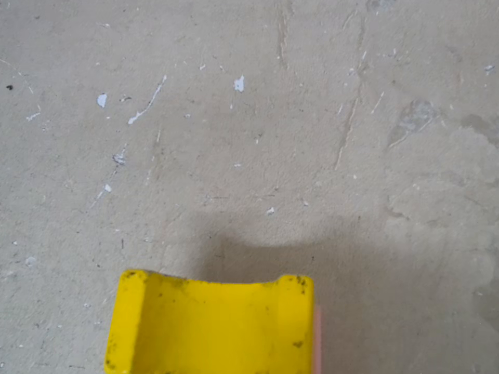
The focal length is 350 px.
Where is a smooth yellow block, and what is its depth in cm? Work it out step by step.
Position in the image: (189, 329)
Edge pixels: (112, 319), (312, 333)
Size in pixels = √((312 - 112)² + (333 - 319)²) = 200 px
Real size ≈ 5.8 cm
Depth = focal length × real size / size in pixels = 350 × 5.8 / 200 = 10.2 cm
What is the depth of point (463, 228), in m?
0.144
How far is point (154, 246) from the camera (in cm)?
15.4
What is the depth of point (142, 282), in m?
0.103
